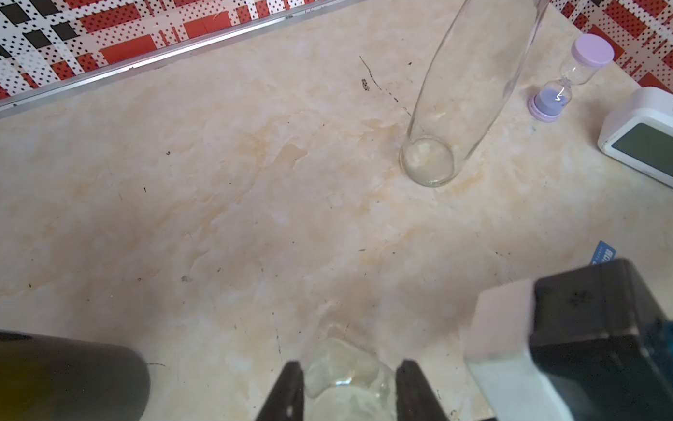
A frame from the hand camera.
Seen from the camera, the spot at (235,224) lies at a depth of 361 millimeters.
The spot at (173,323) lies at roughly 321 millimeters from the camera.
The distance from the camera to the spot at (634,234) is 374 millimeters.
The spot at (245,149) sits 398 millimeters from the camera.
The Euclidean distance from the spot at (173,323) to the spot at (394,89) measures 371 millimeters.
